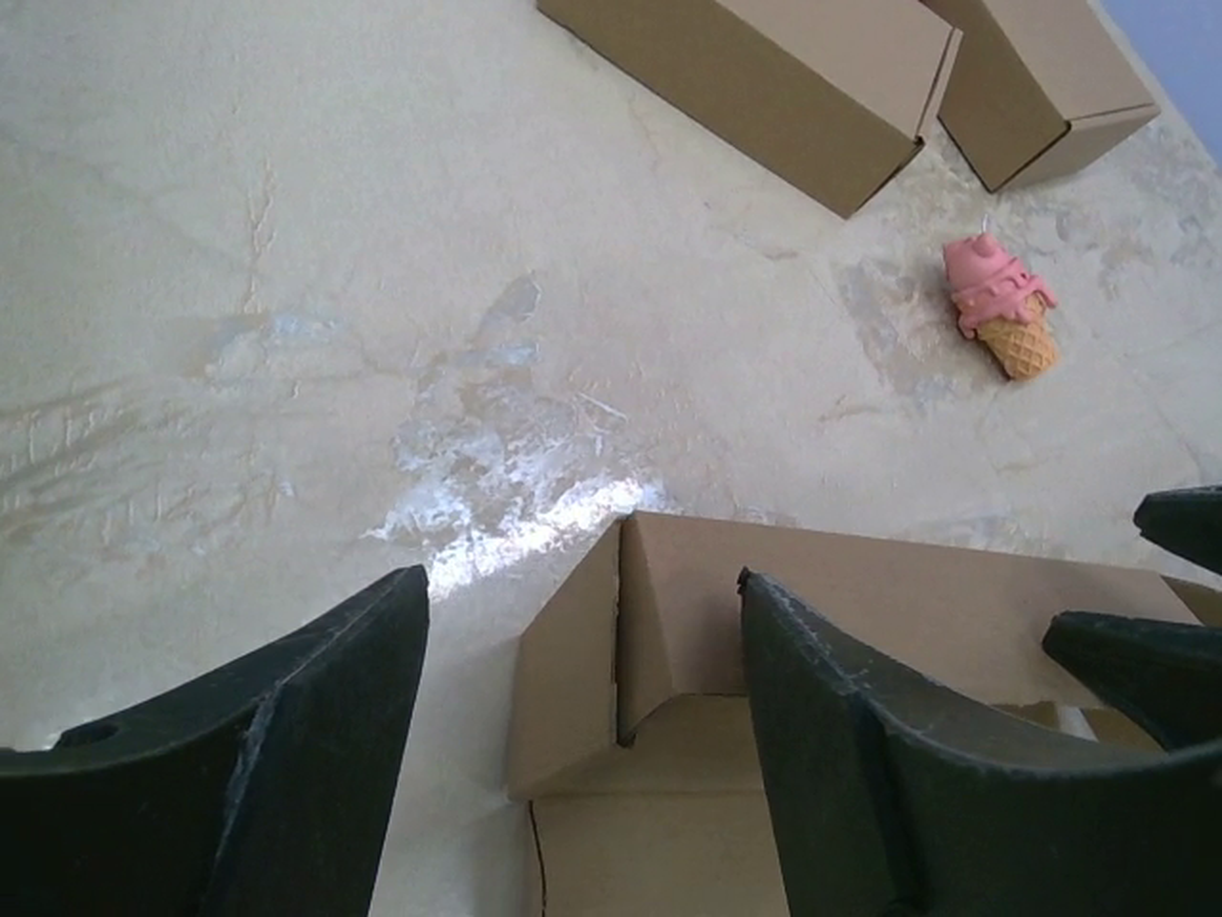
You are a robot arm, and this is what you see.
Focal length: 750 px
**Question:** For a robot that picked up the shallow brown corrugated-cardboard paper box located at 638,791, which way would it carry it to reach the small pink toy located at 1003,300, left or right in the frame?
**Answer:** right

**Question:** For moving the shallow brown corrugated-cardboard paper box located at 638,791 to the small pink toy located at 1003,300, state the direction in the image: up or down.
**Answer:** up

